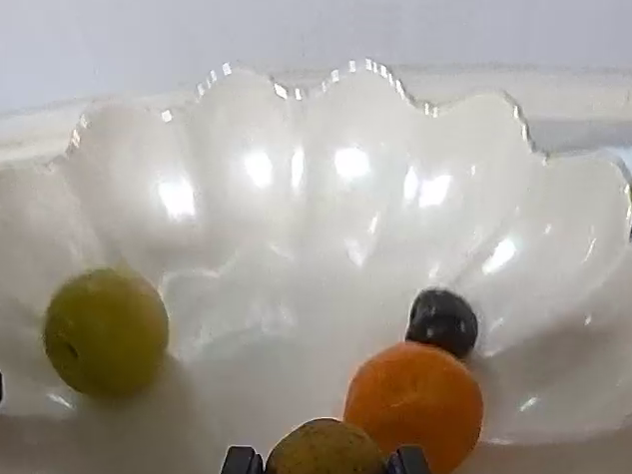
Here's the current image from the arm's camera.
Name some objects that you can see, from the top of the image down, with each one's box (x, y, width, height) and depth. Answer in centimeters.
1. green round fruit: [43, 267, 126, 132]; 20.5 cm
2. dark purple fruit: [405, 288, 73, 71]; 21.9 cm

